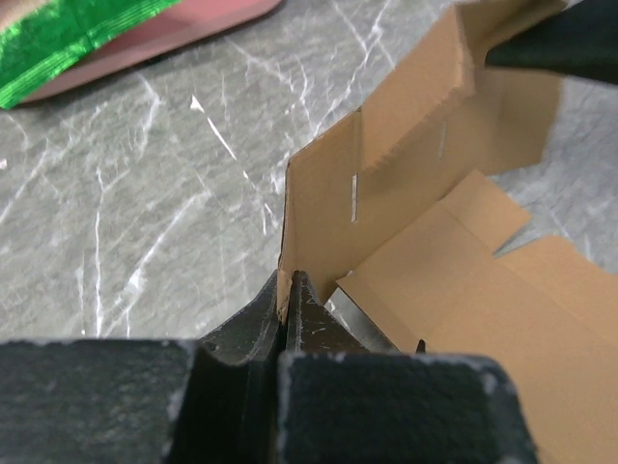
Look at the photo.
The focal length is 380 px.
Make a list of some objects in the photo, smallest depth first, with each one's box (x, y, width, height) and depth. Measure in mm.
- green snack bag: [0, 0, 181, 109], 315 mm
- pink plastic tray: [24, 0, 258, 102], 398 mm

